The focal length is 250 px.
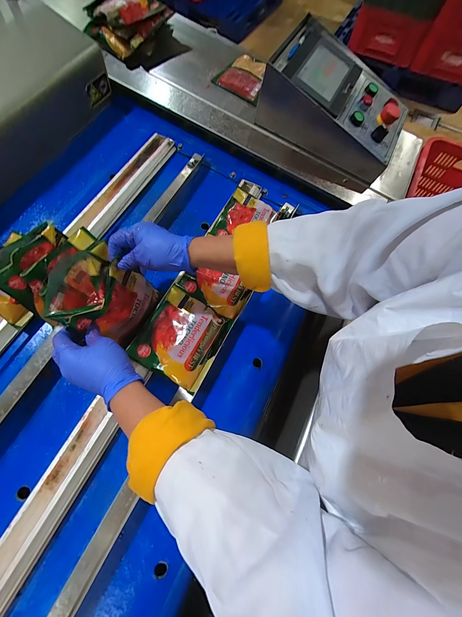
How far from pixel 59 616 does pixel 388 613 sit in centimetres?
42.7

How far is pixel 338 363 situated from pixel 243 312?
257mm

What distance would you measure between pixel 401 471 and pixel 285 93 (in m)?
0.652

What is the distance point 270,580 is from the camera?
161mm

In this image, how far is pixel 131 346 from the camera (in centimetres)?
41.3

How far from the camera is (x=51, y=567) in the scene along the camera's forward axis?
334 mm

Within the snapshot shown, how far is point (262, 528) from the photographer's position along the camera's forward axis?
0.625 feet

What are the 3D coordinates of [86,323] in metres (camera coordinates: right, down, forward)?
(-0.205, 0.021, 0.358)

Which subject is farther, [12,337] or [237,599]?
[12,337]

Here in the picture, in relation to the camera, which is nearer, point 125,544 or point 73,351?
point 73,351

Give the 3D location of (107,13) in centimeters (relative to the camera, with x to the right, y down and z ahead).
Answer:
(-27.0, -64.8, 55.2)

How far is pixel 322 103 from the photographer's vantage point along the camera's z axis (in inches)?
20.03

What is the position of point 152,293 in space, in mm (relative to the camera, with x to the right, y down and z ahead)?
(-138, -27, 443)

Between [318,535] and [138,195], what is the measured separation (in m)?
0.593

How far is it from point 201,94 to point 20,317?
0.618m

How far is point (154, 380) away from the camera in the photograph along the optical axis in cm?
42.0

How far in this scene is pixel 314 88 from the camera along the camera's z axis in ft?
1.677

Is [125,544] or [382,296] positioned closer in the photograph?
[382,296]

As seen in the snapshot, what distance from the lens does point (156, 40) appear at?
63.5cm

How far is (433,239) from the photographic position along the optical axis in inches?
8.60

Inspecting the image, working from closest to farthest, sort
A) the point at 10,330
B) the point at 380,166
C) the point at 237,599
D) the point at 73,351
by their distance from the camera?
the point at 237,599 < the point at 73,351 < the point at 10,330 < the point at 380,166

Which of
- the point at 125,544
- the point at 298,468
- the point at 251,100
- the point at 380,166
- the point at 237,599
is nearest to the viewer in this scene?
the point at 237,599

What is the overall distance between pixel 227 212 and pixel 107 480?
1.695 feet
